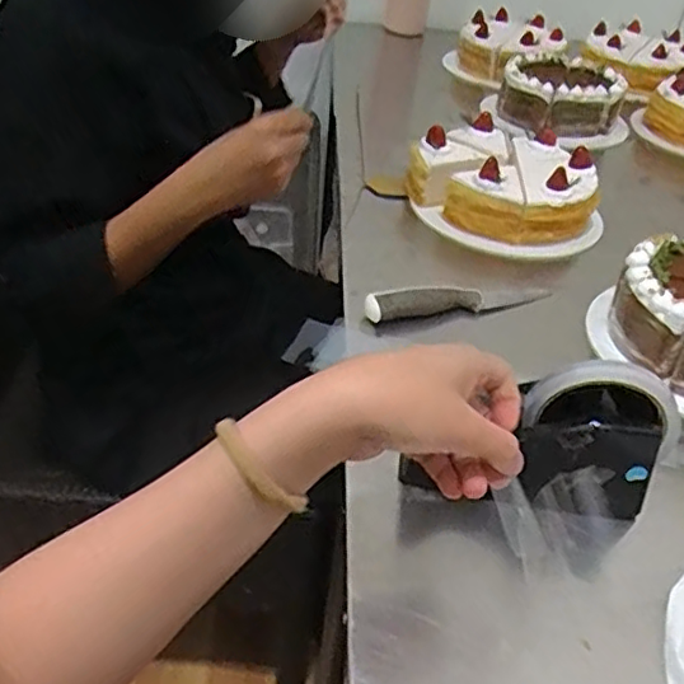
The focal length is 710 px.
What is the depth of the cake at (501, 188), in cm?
78.1
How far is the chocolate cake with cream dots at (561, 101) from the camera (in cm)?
101.6
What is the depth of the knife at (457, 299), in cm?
63.4
